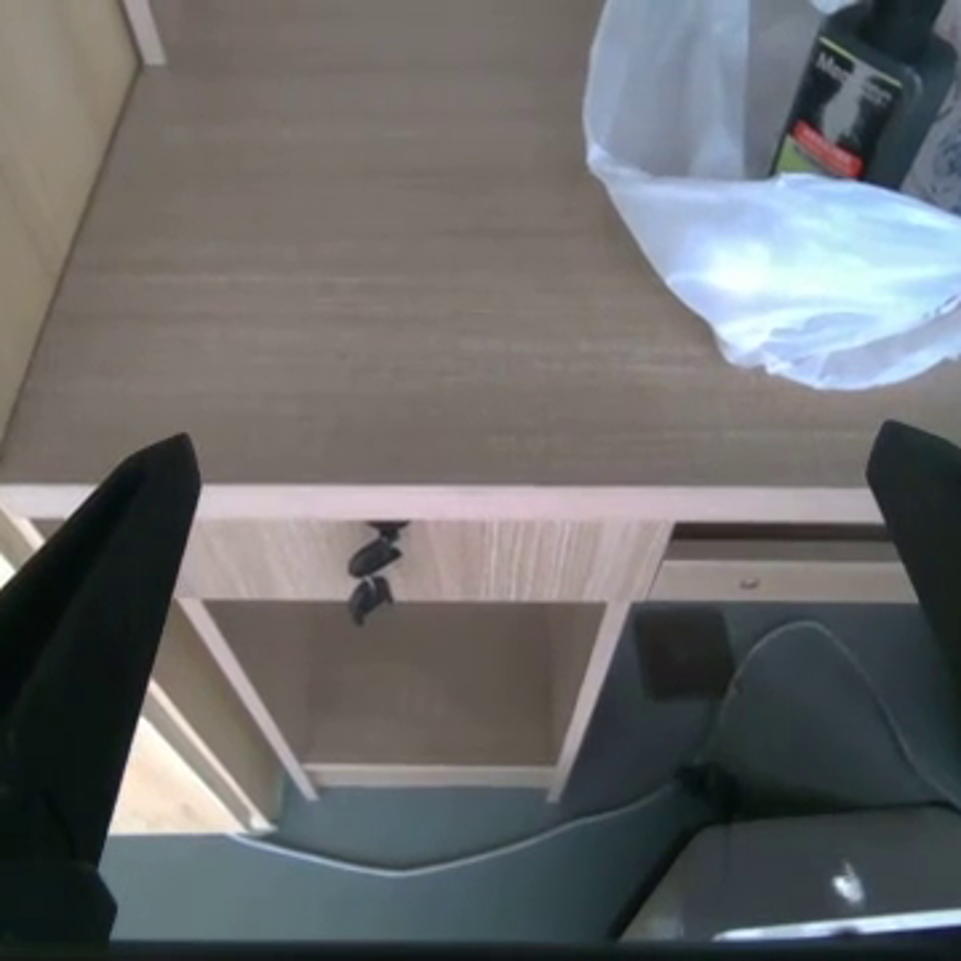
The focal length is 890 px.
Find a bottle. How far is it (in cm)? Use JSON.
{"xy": [879, 68], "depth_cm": 40.1}
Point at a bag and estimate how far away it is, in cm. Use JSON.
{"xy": [855, 281], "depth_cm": 37.7}
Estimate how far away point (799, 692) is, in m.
1.053
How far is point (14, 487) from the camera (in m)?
0.389
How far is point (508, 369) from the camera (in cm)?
42.3
